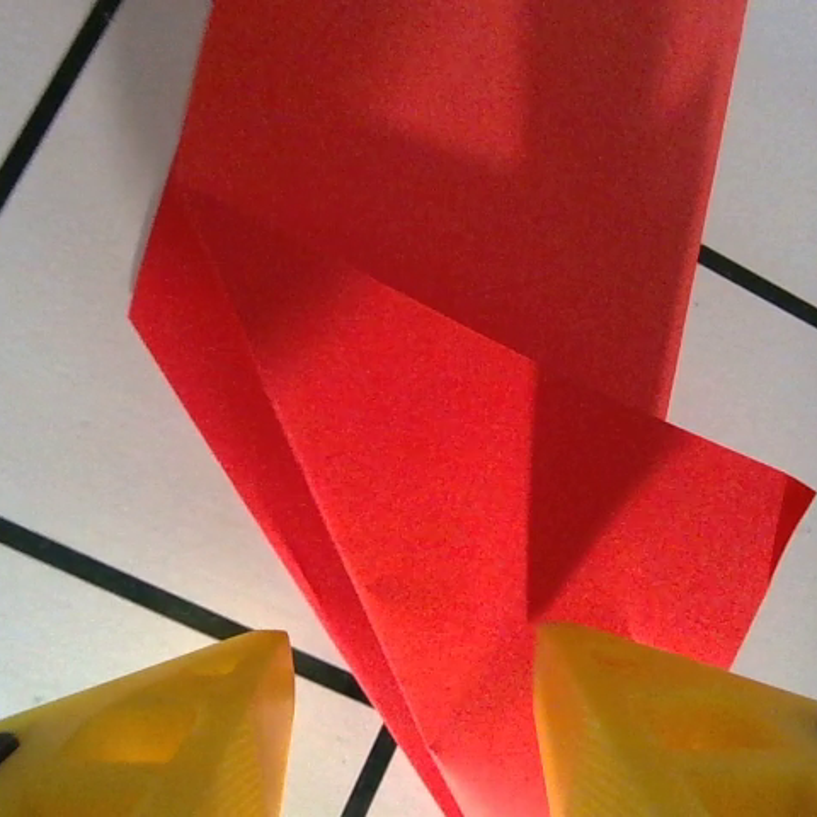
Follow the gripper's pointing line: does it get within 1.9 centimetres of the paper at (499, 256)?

nope

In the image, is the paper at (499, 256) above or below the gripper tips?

above

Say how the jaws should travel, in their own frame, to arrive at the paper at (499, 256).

right 1.6 centimetres; up 4.4 centimetres; forward 5.4 centimetres

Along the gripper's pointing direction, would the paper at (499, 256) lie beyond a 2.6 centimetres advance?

yep

